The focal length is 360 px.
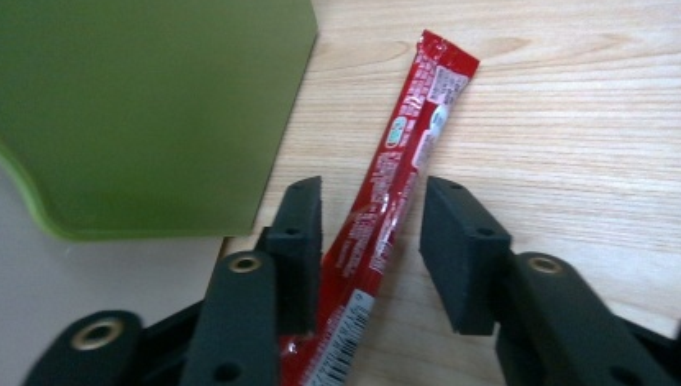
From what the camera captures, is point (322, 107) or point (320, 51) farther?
point (320, 51)

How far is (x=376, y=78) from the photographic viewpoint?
0.16 meters

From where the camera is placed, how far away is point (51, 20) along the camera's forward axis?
0.06 m

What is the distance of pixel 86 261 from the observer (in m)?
0.08

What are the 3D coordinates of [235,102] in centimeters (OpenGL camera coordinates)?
(-3.5, 3.0, -11.7)

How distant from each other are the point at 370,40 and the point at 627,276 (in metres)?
0.14

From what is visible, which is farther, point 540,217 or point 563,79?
point 563,79

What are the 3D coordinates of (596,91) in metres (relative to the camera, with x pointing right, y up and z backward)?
(0.097, 0.039, -0.135)

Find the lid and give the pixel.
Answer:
(145,110)

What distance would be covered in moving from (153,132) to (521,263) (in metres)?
0.09

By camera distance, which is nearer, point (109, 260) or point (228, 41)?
point (109, 260)

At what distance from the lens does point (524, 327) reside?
62 millimetres

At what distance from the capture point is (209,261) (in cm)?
12.1

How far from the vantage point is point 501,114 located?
139 mm

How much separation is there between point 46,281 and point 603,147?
0.528 feet

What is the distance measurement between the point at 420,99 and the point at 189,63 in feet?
0.26

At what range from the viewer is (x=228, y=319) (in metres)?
0.05

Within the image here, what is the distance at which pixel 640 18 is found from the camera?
0.15 meters
